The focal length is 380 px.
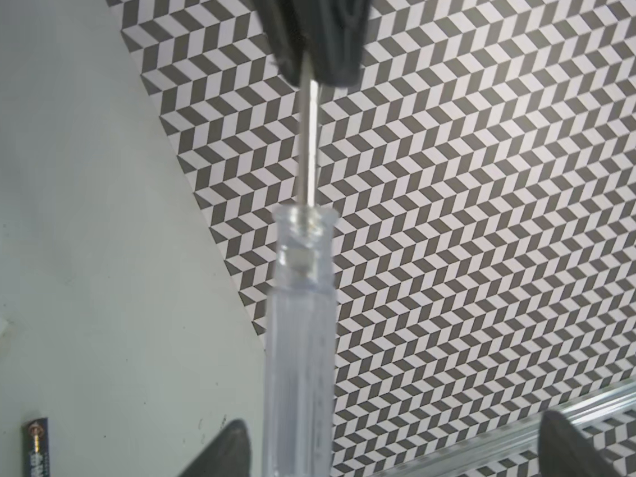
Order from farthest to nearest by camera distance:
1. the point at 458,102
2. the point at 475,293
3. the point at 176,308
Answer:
the point at 475,293
the point at 458,102
the point at 176,308

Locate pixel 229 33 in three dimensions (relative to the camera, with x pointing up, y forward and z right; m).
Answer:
(0.243, 0.488, -0.106)

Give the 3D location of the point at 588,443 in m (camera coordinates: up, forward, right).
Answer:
(-0.038, 0.068, 0.054)

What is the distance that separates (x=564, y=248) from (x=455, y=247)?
0.179 metres

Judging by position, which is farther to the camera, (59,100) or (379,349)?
(379,349)

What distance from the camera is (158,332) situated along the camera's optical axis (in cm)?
36.9

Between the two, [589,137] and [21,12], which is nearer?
[21,12]

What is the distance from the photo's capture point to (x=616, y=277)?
554 mm

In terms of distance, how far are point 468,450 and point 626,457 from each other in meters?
0.250

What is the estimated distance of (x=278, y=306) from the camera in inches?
3.42

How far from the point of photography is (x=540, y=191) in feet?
1.694

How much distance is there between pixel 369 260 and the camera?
0.565 m

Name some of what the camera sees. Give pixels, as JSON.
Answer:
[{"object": "screwdriver", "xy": [300, 358]}]

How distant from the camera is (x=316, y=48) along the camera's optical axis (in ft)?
0.269

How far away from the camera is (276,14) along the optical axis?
7.9 centimetres

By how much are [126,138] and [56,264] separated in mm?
166

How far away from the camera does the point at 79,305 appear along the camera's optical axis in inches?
11.66

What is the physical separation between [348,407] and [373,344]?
0.388ft
